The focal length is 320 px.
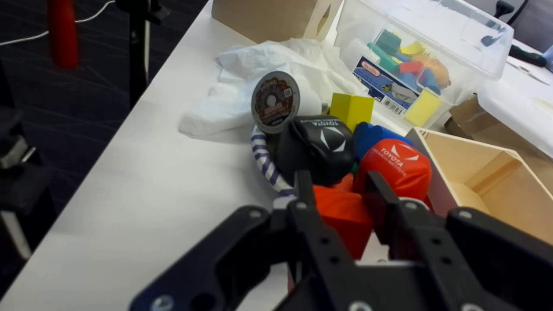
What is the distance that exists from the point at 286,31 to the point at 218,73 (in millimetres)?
124

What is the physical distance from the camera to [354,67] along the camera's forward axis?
42.0 centimetres

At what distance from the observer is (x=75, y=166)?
108.7cm

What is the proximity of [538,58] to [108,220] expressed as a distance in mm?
1203

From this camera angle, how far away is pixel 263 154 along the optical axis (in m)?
0.248

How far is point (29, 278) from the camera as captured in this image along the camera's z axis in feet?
0.573

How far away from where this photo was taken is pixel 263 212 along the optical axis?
0.121 m

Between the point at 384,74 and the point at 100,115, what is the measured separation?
122.3 cm

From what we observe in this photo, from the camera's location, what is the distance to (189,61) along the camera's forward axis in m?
0.366

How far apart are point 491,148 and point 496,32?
0.366 meters

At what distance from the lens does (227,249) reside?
10.0cm

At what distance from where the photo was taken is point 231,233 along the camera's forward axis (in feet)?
0.354

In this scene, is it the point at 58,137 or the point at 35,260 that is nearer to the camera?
the point at 35,260

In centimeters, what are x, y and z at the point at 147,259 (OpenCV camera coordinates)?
(-8.4, 6.5, 20.3)

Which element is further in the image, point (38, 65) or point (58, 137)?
point (38, 65)

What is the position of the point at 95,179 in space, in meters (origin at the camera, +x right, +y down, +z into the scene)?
(-0.131, 0.016, 0.227)

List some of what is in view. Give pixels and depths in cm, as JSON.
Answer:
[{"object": "red rectangular block", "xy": [345, 216], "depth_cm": 14.6}]

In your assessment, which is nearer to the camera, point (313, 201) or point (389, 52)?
point (313, 201)
